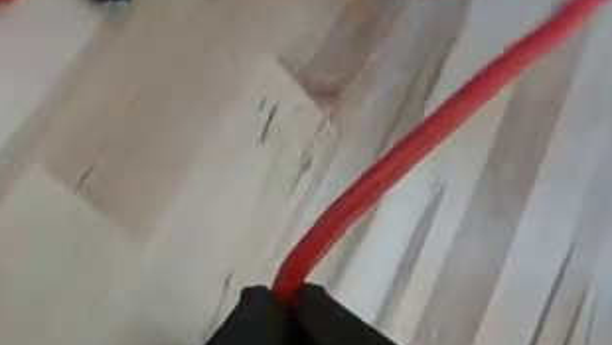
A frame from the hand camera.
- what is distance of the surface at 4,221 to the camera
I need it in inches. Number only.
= 6.1
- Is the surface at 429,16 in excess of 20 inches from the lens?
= No.
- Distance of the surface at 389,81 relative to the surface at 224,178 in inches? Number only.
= 3.7
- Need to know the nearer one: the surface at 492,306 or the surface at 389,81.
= surface at 389,81
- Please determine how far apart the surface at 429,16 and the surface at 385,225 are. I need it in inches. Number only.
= 3.7
